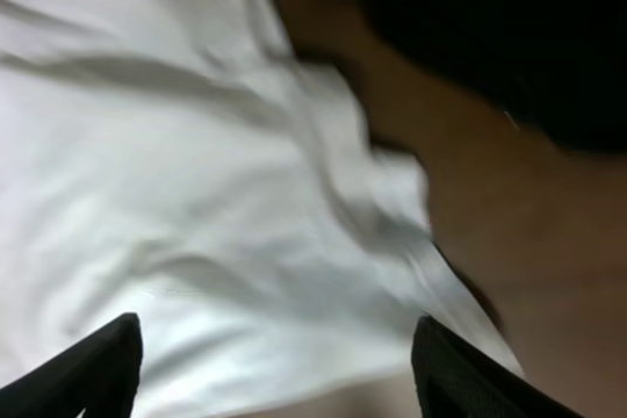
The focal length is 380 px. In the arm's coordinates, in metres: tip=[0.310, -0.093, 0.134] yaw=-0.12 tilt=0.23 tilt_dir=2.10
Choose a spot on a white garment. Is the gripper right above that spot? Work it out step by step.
White garment: pixel (150, 180)
Going straight down, the gripper lands at: (311, 207)
Offset right in the picture ≈ -0.105 m
Offset up in the picture ≈ 0.013 m
Picture right, in the arm's axes = (cos(yaw), sin(yaw)) = (cos(-0.12), sin(-0.12)) = (0.993, -0.120)
Picture up, in the arm's axes = (-sin(yaw), cos(yaw)) = (0.120, 0.993)
Move = offset right * picture right + offset up * picture up = -0.105 * (0.993, -0.120) + 0.013 * (0.120, 0.993) = (-0.103, 0.026) m
Target = tip + move = (0.310, -0.093) + (-0.103, 0.026) = (0.207, -0.067) m
Distance to move = sqrt((-0.103)^2 + 0.026^2) = 0.106 m
Lined up (within 0.02 m)? 0.106 >= 0.02, so no
